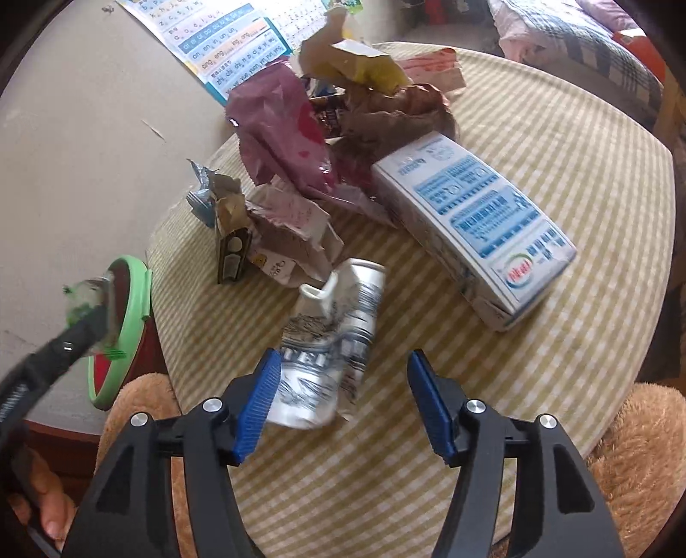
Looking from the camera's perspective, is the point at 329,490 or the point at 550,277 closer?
the point at 550,277

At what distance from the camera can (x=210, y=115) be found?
1.777 feet

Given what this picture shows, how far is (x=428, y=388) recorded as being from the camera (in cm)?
8.5

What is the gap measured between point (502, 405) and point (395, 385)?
2.32 inches

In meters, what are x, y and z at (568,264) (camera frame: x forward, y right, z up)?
(0.083, 0.097, 0.011)

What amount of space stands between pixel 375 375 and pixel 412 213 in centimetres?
8.8

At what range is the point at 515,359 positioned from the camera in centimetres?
11.0

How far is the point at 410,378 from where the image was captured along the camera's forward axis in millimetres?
106

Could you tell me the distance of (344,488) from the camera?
4.69 inches

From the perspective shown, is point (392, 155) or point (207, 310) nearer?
point (392, 155)

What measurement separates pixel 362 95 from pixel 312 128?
0.144 ft

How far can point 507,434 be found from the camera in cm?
6.1

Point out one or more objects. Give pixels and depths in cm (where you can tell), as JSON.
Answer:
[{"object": "milk carton", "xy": [472, 223], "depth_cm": 10.5}, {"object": "bin", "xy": [133, 318], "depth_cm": 24.1}, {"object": "tabletop", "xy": [558, 172]}]

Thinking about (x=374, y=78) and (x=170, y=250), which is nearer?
(x=374, y=78)

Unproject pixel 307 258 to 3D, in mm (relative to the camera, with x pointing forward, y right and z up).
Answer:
(149, -21, 17)

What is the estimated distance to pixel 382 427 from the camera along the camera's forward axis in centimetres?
12.6

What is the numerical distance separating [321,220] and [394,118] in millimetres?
78

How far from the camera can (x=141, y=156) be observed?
0.427 metres
